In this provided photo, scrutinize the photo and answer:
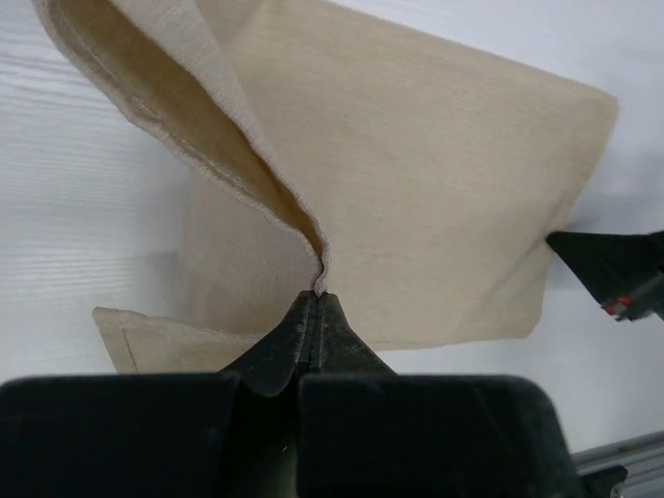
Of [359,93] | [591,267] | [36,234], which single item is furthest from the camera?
[591,267]

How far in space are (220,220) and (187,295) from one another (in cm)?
6.2

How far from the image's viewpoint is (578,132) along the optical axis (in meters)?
0.359

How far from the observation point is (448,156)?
31.9cm

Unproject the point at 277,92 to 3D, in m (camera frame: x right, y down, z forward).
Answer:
(-0.037, -0.103, 0.258)

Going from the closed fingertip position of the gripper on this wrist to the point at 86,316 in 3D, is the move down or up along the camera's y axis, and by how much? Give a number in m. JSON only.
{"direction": "down", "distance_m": 0.024}

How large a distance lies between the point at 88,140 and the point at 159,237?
68mm

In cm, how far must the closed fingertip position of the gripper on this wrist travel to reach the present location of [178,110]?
13.0

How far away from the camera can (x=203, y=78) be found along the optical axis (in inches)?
8.33

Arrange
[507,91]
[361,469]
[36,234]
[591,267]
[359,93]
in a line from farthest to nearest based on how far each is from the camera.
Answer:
[591,267]
[507,91]
[359,93]
[36,234]
[361,469]

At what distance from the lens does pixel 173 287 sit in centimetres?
27.5

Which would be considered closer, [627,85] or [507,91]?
[507,91]

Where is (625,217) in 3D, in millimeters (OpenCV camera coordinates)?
(303, -39, 420)

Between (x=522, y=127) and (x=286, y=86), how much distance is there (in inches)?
7.93

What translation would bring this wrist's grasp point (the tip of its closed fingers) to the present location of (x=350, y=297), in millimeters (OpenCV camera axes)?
(18, 18, 177)

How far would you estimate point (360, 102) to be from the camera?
0.279 m

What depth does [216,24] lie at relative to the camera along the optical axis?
0.233 m

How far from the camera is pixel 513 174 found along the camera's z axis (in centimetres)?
34.8

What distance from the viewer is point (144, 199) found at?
0.823 ft

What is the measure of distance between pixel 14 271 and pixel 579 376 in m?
0.565

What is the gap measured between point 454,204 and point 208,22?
222 mm

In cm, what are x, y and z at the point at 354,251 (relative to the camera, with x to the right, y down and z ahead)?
(1.5, -0.3, 31.6)

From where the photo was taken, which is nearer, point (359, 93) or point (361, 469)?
point (361, 469)

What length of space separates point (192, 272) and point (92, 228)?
64 millimetres

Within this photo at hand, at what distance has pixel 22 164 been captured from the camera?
0.730 ft

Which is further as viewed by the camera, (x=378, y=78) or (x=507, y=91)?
(x=507, y=91)

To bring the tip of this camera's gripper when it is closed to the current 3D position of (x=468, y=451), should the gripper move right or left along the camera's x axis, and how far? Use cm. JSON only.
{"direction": "right", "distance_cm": 1.6}
